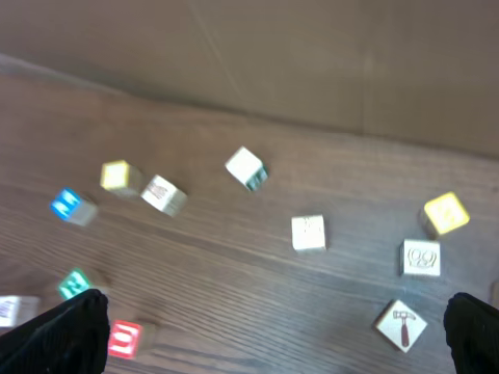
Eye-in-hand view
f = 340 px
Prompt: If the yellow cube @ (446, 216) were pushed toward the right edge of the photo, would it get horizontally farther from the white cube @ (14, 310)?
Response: Yes

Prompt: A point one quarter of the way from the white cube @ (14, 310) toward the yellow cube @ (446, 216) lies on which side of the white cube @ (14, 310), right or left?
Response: Right

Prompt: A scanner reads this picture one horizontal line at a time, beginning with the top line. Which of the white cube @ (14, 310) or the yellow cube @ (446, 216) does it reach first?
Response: The yellow cube

